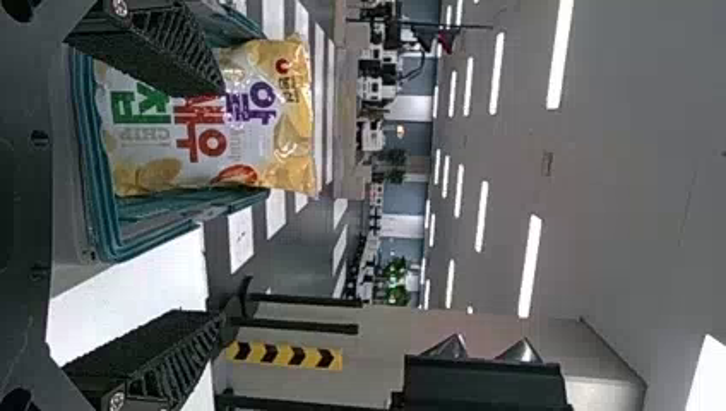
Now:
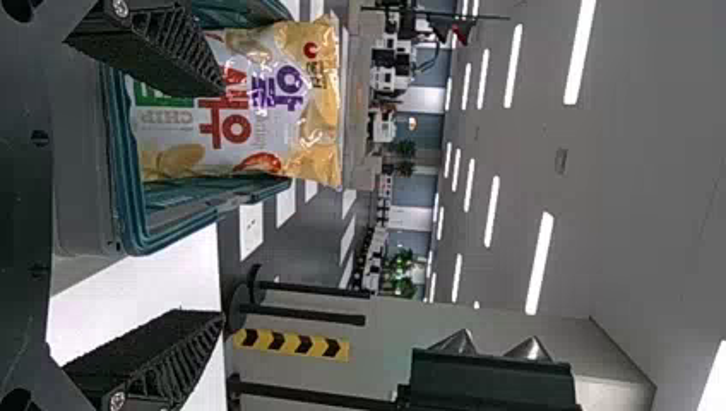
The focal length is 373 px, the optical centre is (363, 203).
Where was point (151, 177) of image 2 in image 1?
[131, 191]
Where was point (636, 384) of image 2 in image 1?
[627, 382]
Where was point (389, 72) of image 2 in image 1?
[376, 82]
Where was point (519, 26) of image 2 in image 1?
[501, 34]
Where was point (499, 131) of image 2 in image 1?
[486, 136]
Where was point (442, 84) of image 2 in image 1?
[429, 92]
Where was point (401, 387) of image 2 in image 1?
[395, 395]
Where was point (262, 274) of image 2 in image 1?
[254, 286]
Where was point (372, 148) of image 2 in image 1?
[362, 157]
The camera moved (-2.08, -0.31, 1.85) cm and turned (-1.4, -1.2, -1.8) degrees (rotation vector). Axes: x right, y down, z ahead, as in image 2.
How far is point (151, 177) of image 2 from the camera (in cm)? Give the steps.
Same point in image 1: (131, 191)
Lens distortion: small
Corrected for the turn = (131, 191) rotated by (1.4, 1.2, 1.8) degrees = (142, 175)
Parallax in x = 142 - 151 = -9 px, too small to triangulate
Depth by eye ≈ 36.8 cm
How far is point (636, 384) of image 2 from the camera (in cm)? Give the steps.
Same point in image 1: (627, 382)
Lens distortion: small
Corrected for the turn = (627, 382) rotated by (1.4, 1.2, 1.8) degrees = (630, 382)
Parallax in x = 630 - 636 = -6 px, too small to triangulate
Depth by eye ≈ 225.9 cm
